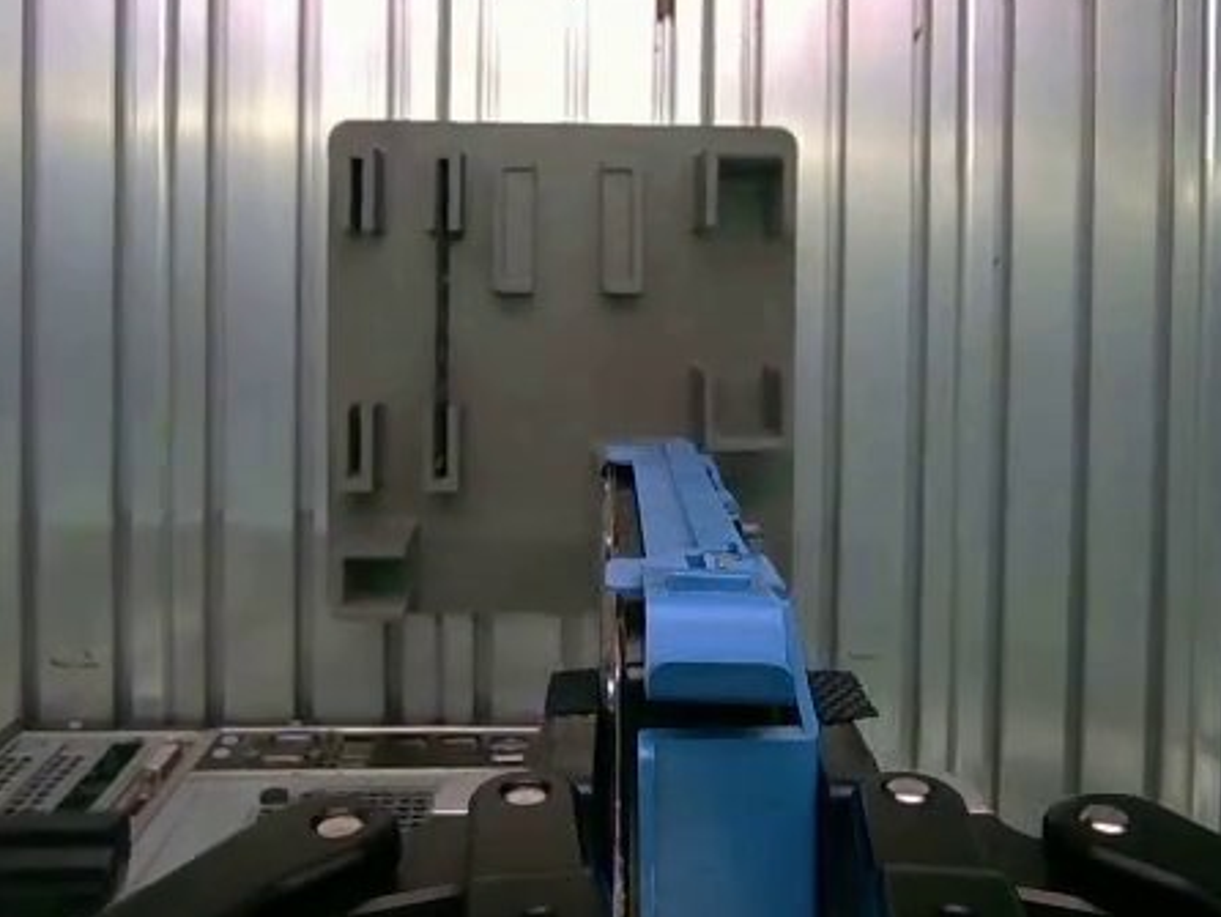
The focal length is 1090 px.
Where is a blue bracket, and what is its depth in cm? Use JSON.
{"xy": [726, 781], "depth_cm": 12.6}
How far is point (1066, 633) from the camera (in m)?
0.513
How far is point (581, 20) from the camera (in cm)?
49.8
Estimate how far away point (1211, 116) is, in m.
0.517
